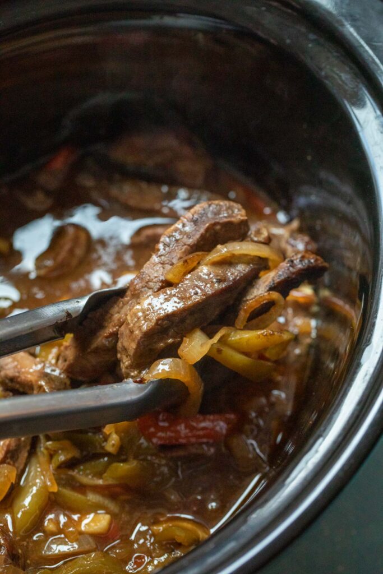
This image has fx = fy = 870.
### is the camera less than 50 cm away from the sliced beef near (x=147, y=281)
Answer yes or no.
yes

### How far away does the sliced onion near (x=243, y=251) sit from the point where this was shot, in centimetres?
32.9

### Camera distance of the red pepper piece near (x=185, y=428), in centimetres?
33.4

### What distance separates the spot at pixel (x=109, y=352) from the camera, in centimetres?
33.1

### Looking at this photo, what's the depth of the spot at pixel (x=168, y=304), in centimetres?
31.0

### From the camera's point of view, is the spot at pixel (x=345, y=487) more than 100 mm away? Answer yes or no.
yes

